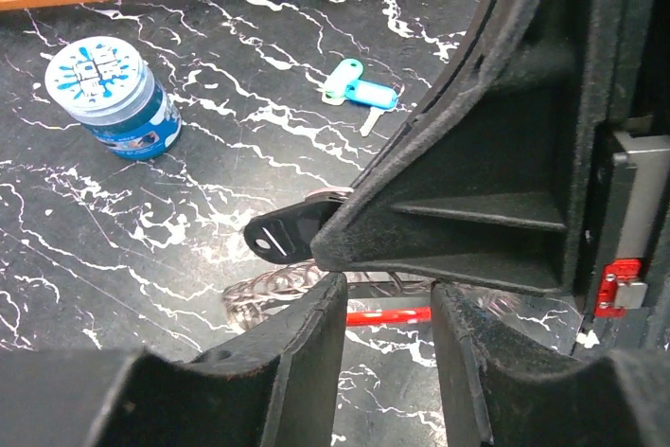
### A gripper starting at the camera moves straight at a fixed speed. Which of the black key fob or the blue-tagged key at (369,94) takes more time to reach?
the blue-tagged key

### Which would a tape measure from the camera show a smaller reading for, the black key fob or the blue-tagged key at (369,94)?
the black key fob

